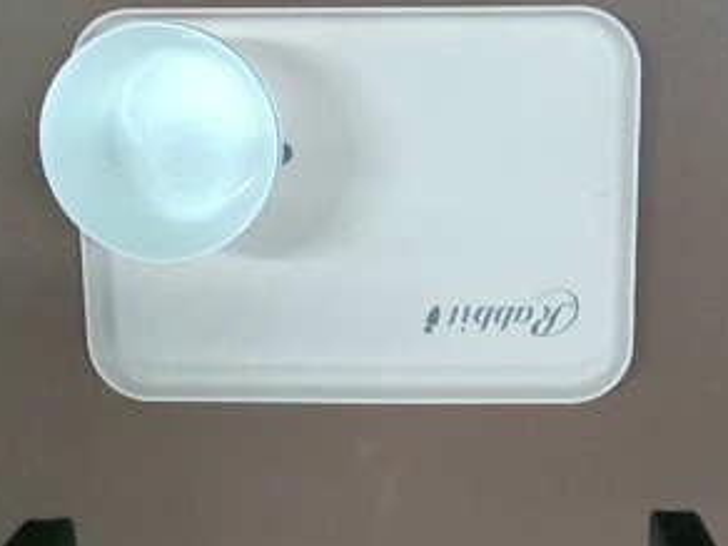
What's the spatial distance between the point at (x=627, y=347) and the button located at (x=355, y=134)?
not in this picture
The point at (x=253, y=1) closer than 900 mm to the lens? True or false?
true
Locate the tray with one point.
(x=450, y=230)
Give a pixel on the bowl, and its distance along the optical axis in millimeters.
(x=163, y=138), 521 mm
